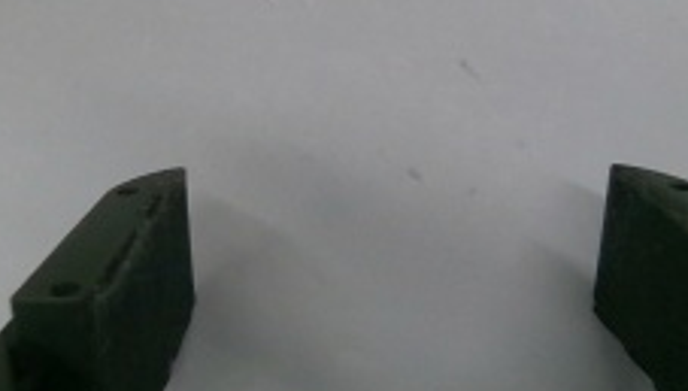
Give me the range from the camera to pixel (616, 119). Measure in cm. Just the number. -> 10.8
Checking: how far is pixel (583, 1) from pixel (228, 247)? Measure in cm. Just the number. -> 9.2
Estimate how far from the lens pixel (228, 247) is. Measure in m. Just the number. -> 0.096
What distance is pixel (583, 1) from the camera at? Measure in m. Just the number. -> 0.136
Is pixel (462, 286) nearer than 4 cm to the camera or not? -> No.
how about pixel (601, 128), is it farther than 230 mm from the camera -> No.
